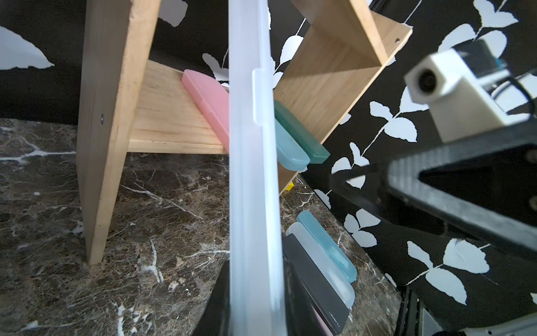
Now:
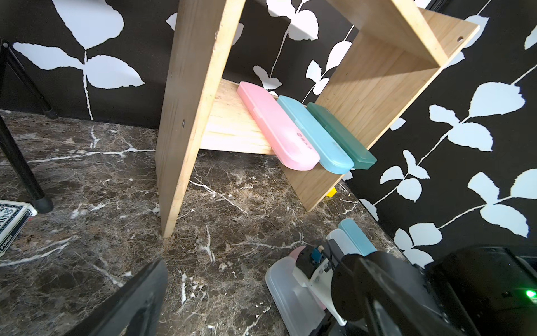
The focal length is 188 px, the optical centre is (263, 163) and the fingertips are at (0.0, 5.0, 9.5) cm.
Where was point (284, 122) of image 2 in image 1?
[238, 117]
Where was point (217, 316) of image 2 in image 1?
out of view
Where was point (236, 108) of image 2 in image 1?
[180, 100]
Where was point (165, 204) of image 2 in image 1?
[89, 222]
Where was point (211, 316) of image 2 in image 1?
out of view
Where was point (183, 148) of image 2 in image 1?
[103, 150]
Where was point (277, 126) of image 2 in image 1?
[229, 122]
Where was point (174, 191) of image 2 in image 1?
[98, 205]
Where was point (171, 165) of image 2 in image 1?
[92, 172]
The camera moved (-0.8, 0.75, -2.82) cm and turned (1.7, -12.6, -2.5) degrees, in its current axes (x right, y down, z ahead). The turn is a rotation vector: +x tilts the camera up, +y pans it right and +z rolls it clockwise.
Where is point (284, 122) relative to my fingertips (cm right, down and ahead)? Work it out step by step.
Same point in image 1: (238, 117)
Lens distortion: small
With the camera's turn undone = (238, 117) rotated by (-1.7, 12.6, 2.5) degrees = (281, 123)
Parallax in x = 281 - 284 = -3 px, too small to triangulate
Depth by eye ≈ 31.7 cm
Right of the camera ≈ 3.5 cm
Down from the camera ≈ -6.5 cm
From the fingertips = (right, down, depth) - fingertips = (3.5, -6.5, 31.7) - (0.0, 5.0, 9.5) = (3.5, -11.5, 22.2) cm
Between the fingers? no
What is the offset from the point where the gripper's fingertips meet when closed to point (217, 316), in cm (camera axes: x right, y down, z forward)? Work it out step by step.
Same point in image 1: out of view, so can't triangulate
Depth by eye ≈ 28.9 cm
Right of the camera ≈ -7.1 cm
Down from the camera ≈ 22.1 cm
From the fingertips = (right, down, depth) - fingertips = (-7.1, 22.1, 28.9) - (0.0, 5.0, 9.5) = (-7.1, 17.1, 19.4) cm
Between the fingers? no
